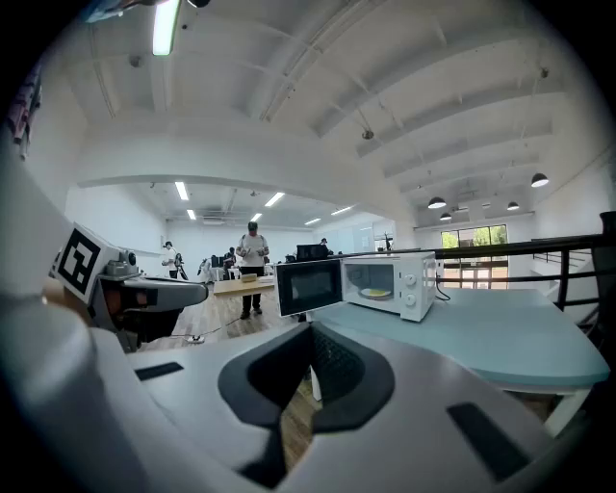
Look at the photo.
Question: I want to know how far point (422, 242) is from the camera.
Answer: 16.1 ft.

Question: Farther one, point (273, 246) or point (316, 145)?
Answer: Point (273, 246).

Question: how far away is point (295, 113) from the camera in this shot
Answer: 6.8 ft.

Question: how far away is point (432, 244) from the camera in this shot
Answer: 15.4 ft.

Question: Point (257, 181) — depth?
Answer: 6.7 ft.

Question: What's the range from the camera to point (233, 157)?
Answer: 5.9 ft.

